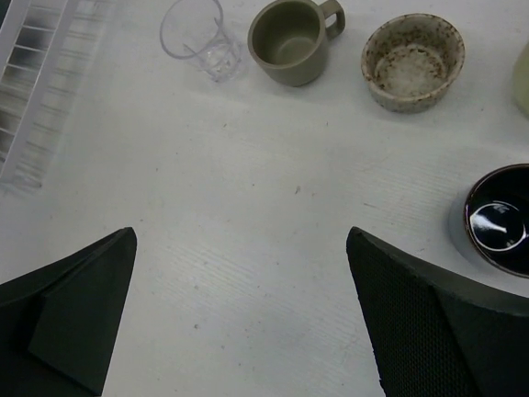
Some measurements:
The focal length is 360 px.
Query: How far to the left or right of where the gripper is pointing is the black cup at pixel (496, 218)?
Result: It comes to 189 mm right.
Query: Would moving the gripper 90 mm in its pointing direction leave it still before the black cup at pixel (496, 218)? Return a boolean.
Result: false
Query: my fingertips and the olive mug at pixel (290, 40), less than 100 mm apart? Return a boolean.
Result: false
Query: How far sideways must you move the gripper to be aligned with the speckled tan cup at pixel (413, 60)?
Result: For the speckled tan cup at pixel (413, 60): 144 mm right.
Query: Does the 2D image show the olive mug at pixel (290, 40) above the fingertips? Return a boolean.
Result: True.
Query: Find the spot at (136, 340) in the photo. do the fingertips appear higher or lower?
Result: The fingertips are higher in the photo.
